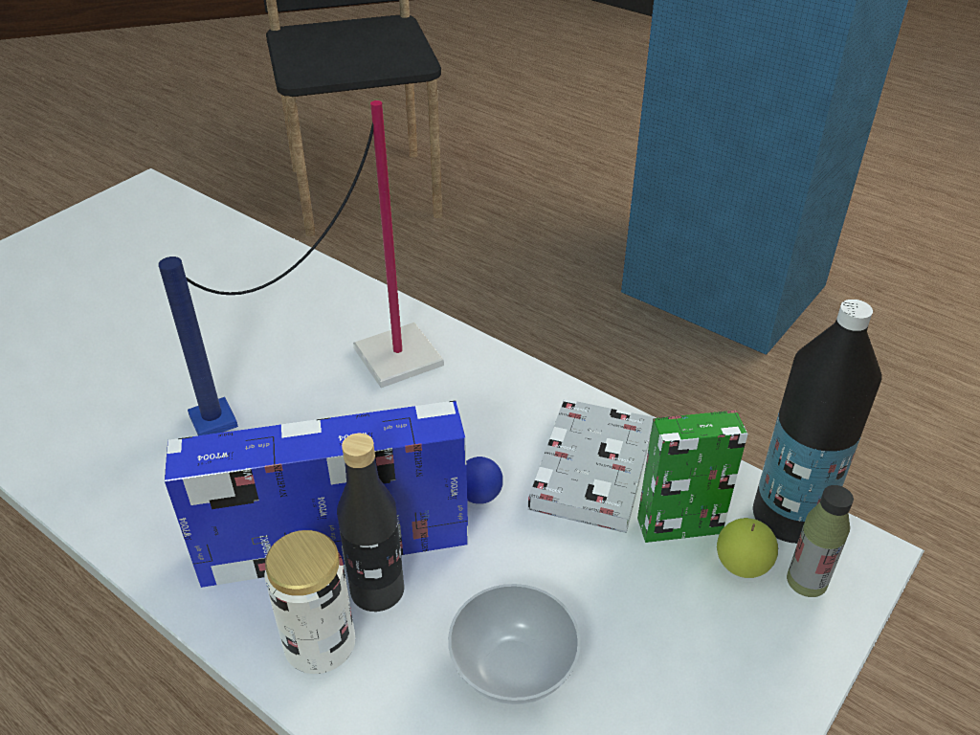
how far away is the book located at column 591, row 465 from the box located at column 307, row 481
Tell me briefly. Somewhere around 14.2in.
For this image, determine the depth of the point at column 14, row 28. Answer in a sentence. Its depth is about 149.5in.
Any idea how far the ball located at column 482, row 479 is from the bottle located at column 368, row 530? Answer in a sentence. I'd say 8.0in.
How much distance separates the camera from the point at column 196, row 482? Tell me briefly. About 37.1in from the camera.
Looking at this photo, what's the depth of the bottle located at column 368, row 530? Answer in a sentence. That's 36.8in.
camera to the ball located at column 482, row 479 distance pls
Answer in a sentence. It's roughly 43.4in from the lens.
